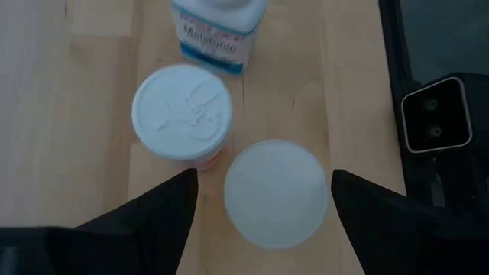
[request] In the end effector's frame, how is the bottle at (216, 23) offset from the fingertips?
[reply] 2.5 centimetres to the left, 6.8 centimetres up, 4.2 centimetres forward
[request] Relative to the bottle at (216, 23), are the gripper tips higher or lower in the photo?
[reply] Lower
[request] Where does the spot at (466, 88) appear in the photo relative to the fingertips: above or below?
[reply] Above
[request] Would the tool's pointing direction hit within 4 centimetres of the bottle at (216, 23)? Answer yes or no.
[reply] No
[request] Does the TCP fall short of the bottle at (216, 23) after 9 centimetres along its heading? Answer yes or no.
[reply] No
